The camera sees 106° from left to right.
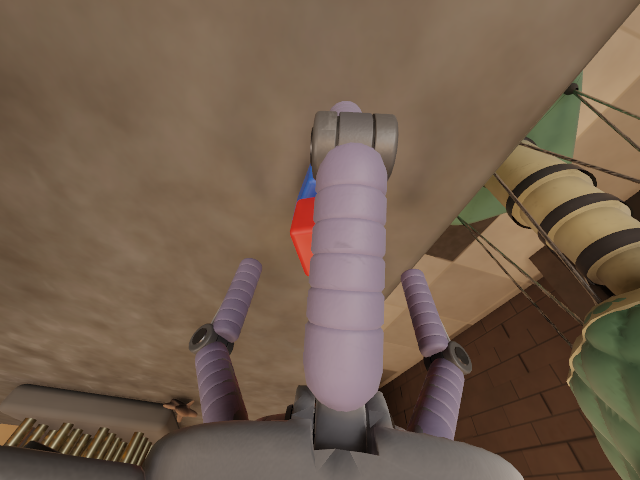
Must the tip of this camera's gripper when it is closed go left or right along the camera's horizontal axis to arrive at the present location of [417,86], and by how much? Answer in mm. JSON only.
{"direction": "right", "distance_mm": 41}

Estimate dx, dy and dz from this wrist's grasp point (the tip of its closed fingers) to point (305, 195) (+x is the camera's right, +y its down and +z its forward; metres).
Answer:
(-0.016, -0.021, 0.000)

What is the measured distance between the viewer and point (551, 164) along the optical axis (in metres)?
0.584

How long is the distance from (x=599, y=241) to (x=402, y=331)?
1635mm

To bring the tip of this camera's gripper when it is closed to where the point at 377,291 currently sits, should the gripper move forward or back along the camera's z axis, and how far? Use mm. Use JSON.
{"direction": "back", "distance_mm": 90}

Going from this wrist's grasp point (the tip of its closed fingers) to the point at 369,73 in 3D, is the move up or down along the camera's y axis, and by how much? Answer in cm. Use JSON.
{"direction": "up", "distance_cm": 7.8}

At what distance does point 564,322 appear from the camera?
1.253 meters

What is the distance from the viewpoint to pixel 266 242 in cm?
19.5

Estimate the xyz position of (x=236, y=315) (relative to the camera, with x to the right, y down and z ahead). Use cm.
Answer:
(-4.1, 3.7, 11.8)

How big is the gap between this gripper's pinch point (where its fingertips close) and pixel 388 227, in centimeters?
6.4

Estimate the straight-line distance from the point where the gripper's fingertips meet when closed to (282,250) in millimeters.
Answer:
81

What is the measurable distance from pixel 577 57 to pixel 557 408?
5.802 ft

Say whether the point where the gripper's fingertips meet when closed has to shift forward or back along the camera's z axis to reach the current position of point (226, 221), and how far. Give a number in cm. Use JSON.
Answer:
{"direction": "forward", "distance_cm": 5.3}

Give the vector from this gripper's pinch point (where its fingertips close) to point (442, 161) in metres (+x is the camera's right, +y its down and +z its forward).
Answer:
(0.066, -0.044, 0.013)

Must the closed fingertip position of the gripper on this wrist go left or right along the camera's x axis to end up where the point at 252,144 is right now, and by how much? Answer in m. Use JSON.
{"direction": "left", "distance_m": 0.048}

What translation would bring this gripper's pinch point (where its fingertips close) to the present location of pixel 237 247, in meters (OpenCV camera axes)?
(-0.077, 0.010, 0.070)

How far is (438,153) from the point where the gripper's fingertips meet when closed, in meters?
0.078

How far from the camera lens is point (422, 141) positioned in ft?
0.449

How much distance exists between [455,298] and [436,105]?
5.732ft

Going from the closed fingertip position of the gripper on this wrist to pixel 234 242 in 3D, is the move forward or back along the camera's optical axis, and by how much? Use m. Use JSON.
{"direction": "forward", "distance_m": 0.067}
